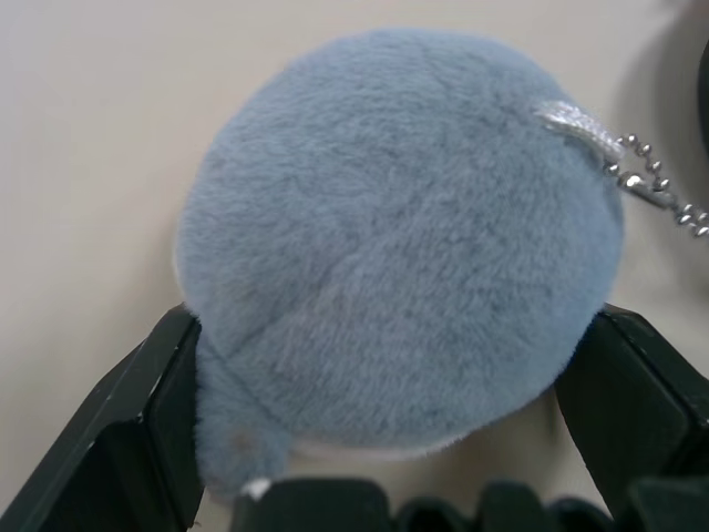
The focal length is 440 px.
* **estimated depth of the small grey-blue plush pendant:** 2.6in
* **estimated width of the small grey-blue plush pendant:** 3.0in
